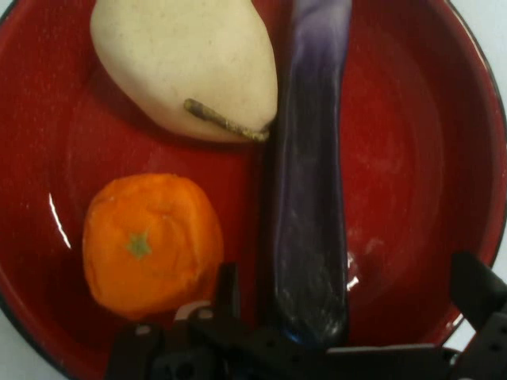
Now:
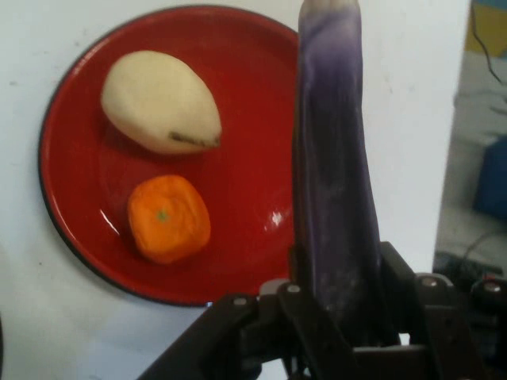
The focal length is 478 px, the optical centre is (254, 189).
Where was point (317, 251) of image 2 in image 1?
moved
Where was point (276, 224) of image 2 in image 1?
hidden
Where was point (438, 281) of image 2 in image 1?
on the gripper
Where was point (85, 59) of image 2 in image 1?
out of view
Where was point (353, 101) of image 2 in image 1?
moved
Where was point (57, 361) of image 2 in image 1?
out of view
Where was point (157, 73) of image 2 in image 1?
out of view
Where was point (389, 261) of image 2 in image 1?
on the gripper
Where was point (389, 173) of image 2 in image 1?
out of view
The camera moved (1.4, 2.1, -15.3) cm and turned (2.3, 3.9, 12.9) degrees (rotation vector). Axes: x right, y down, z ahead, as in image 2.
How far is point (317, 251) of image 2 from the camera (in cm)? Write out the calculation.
In image 1: it moved, so can't triangulate
Estimated depth: about 17.3 cm
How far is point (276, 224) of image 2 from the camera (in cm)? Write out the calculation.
In image 1: hidden, so can't triangulate
Estimated depth: about 38.9 cm
